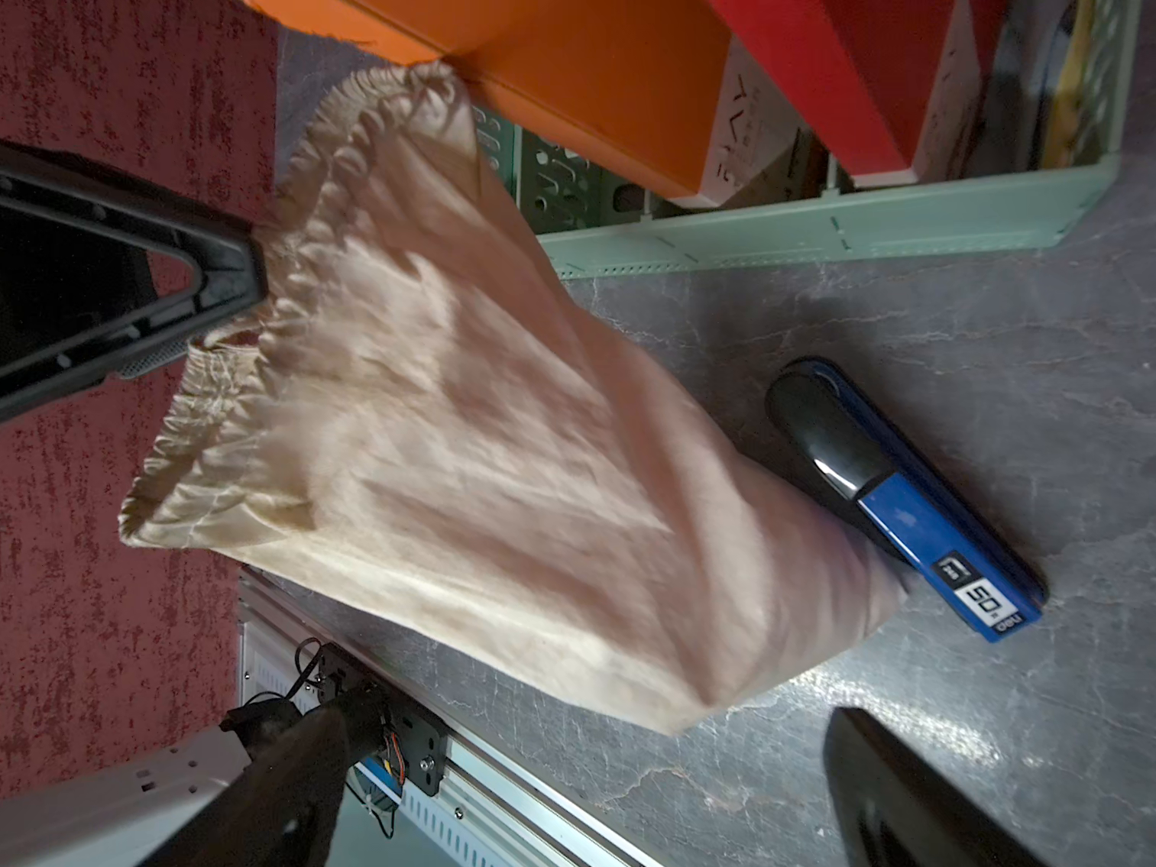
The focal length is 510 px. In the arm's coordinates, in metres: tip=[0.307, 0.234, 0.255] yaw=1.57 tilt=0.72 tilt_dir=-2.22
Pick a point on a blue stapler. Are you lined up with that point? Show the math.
Blue stapler: pixel (874, 469)
Spot straight below the gripper: (776, 566)
Error right in the picture ≈ 0.030 m
Error up in the picture ≈ 0.036 m
Picture right, in the arm's axes = (cos(yaw), sin(yaw)) = (cos(1.57), sin(1.57)) = (0.001, 1.000)
Picture up, in the arm's axes = (-sin(yaw), cos(yaw)) = (-1.000, 0.001)
Move = error right × picture right + error up × picture up = 0.030 × (0.001, 1.000) + 0.036 × (-1.000, 0.001) = (-0.036, 0.030) m
Goal = tip + move = (0.307, 0.234) + (-0.036, 0.030) = (0.271, 0.264) m
Length of the move = √((-0.036)² + 0.030²) = 0.047 m
Lined up (within 0.02 m)? 0.047 ≥ 0.02, so no
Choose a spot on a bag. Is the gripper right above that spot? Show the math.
Bag: pixel (426, 444)
Spot straight below the gripper: (776, 566)
Error right in the picture ≈ -0.071 m
Error up in the picture ≈ 0.049 m
Picture right, in the arm's axes = (cos(yaw), sin(yaw)) = (cos(1.57), sin(1.57)) = (0.001, 1.000)
Picture up, in the arm's axes = (-sin(yaw), cos(yaw)) = (-1.000, 0.001)
Move = error right × picture right + error up × picture up = -0.071 × (0.001, 1.000) + 0.049 × (-1.000, 0.001) = (-0.049, -0.071) m
Goal = tip + move = (0.307, 0.234) + (-0.049, -0.071) = (0.258, 0.163) m
Length of the move = √((-0.049)² + (-0.071)²) = 0.086 m
Lined up (within 0.02 m)? 0.086 ≥ 0.02, so no
